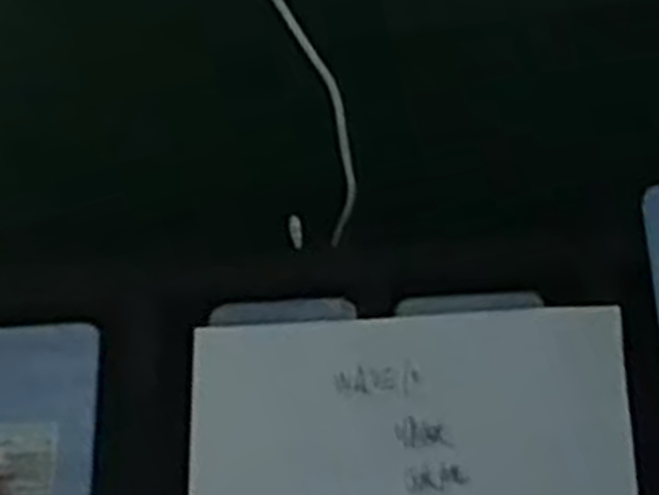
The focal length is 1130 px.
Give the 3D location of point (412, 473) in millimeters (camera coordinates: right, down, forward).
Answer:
(40, 105, 534)

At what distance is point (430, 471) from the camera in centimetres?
53.2

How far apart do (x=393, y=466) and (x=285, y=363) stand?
0.239 feet

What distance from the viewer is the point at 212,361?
563mm

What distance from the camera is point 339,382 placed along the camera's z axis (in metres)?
0.553

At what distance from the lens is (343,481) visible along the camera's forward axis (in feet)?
1.770

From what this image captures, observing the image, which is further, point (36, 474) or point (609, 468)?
point (36, 474)

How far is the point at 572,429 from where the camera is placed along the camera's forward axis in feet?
1.710

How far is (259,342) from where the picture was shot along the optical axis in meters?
0.563

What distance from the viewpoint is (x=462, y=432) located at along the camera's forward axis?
534 millimetres

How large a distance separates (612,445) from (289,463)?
152mm

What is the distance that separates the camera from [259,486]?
0.544 m

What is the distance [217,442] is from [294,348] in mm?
56

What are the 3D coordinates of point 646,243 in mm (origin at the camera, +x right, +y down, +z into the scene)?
(154, -1, 535)

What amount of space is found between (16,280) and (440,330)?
224 mm

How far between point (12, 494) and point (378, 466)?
180 mm

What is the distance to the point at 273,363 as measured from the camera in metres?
0.560

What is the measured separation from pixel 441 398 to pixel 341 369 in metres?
0.051

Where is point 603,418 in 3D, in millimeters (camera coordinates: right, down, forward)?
(127, 80, 519)
